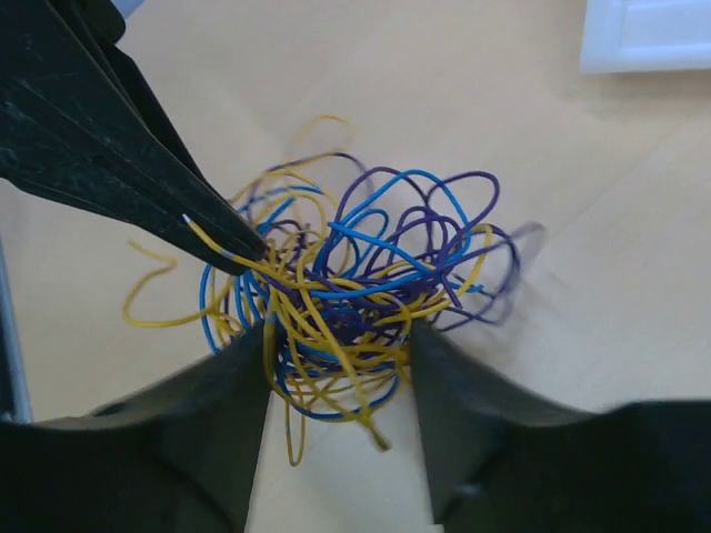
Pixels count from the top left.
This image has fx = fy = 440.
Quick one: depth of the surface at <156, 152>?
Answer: 10.2 centimetres.
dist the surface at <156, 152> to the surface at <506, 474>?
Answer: 9.7 centimetres.
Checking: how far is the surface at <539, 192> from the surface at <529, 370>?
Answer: 9.0 centimetres.
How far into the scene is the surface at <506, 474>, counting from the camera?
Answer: 5.3 centimetres.
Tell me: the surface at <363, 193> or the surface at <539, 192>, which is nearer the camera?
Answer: The surface at <539, 192>.
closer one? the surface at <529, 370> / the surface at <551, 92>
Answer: The surface at <529, 370>.
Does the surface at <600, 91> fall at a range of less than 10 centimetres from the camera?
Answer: No.
